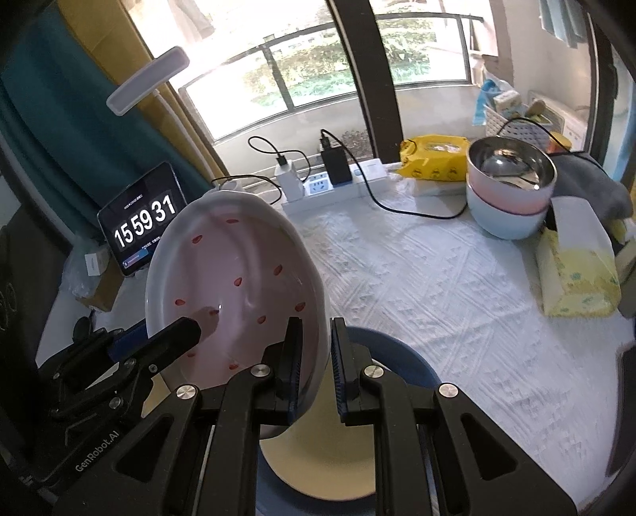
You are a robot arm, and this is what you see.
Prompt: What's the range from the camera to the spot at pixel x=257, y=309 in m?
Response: Around 0.148m.

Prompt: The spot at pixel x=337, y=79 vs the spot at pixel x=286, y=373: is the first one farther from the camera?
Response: Yep.

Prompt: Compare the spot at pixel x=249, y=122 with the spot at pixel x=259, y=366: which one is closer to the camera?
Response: The spot at pixel x=259, y=366.

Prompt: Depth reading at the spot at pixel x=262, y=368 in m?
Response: Around 0.079m.

